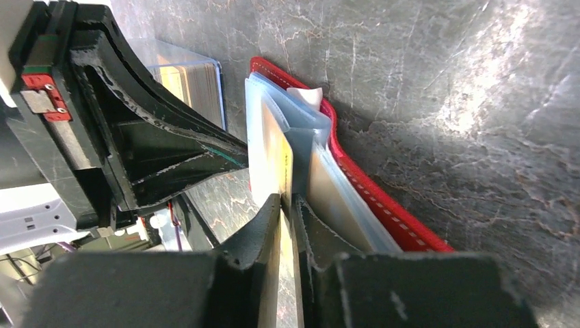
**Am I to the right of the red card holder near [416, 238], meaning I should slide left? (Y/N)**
N

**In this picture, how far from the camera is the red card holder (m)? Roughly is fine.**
0.09 m

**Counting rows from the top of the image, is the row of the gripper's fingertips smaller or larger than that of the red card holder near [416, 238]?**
smaller

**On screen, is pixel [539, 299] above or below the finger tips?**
below

